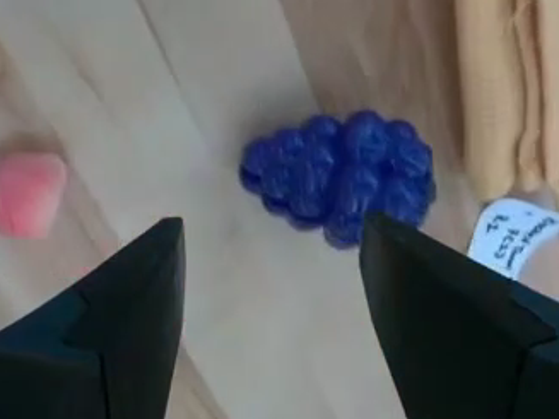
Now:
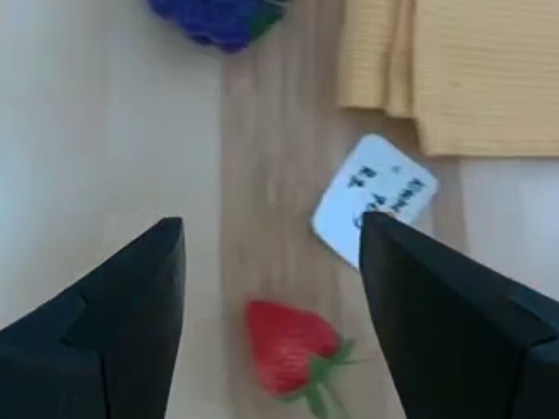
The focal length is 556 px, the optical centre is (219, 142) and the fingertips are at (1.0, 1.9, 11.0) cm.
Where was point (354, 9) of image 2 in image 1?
[476, 115]
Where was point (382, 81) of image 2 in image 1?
[513, 167]
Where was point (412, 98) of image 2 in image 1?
[545, 173]
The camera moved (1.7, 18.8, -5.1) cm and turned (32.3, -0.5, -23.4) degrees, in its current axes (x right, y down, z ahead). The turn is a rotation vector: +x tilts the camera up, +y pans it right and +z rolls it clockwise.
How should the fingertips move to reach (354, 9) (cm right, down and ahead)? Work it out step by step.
Match in image 1: (476, 115)
Lens distortion: small
With the camera's turn undone = (476, 115) rotated by (-32.3, 0.5, 23.4) degrees = (451, 588)
Shift in y = 588 - 9 = 579 px
Pixels from centre = 588 - 142 = 446 px
Depth = (focal length * move down - pixels from centre * move ahead) / shift = (556 * 18.8 - 446 * (-5.1)) / 579 = (10452.8 - (-2274.6)) / 579 = 12727.4 / 579 = 22.0 cm
Right of the camera = (x - centre x) * depth / focal length = (354 - 219) * 22.0 / 556 = 5.3 cm
Down from the camera = (y - centre y) * depth / focal length = (9 - 142) * 22.0 / 556 = -5.3 cm
Offset = (right, down, depth) - fingertips = (5.3, -5.3, 22.0) - (1.0, 1.9, 11.0) = (4.3, -7.2, 11.0) cm
Would the fingertips close on that exact spot? no
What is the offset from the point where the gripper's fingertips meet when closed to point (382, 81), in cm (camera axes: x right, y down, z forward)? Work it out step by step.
Match in image 1: (513, 167)
Lens distortion: small
With the camera's turn undone = (513, 167) rotated by (-32.3, 0.5, 23.4) degrees = (487, 692)
Shift in y = 692 - 81 = 611 px
Pixels from centre = 692 - 142 = 550 px
Depth = (focal length * move down - pixels from centre * move ahead) / shift = (556 * 18.8 - 550 * (-5.1)) / 611 = (10452.8 - (-2805)) / 611 = 13257.8 / 611 = 21.7 cm
Right of the camera = (x - centre x) * depth / focal length = (382 - 219) * 21.7 / 556 = 6.4 cm
Down from the camera = (y - centre y) * depth / focal length = (81 - 142) * 21.7 / 556 = -2.4 cm
Offset = (right, down, depth) - fingertips = (6.4, -2.4, 21.7) - (1.0, 1.9, 11.0) = (5.4, -4.3, 10.7) cm
Would the fingertips close on that exact spot? no
